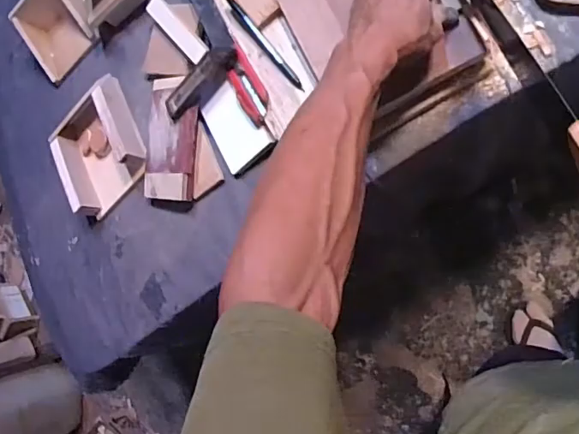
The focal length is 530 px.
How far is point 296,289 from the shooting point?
294 millimetres

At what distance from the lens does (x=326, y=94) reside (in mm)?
366

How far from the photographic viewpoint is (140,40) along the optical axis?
68.0cm

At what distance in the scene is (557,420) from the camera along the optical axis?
375 millimetres

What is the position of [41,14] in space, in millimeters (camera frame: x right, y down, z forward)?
(-447, -310, 772)

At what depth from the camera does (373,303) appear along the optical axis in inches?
52.11

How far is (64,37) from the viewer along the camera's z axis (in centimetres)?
74.0

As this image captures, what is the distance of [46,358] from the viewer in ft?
5.957

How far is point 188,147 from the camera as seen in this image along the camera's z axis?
0.598 meters

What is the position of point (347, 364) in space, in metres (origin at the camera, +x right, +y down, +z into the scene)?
(0.141, 0.395, 1.385)

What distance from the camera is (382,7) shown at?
40.6cm

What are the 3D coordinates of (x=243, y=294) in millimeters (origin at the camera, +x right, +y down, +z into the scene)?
(-26, 41, 286)
